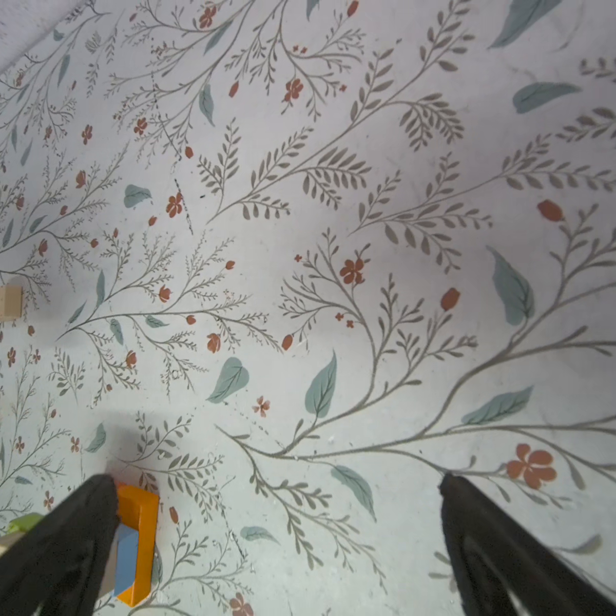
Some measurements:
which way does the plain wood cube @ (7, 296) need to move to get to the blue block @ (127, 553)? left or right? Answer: right
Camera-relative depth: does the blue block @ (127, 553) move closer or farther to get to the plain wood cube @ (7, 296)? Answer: farther
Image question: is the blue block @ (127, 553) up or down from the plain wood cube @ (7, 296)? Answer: down
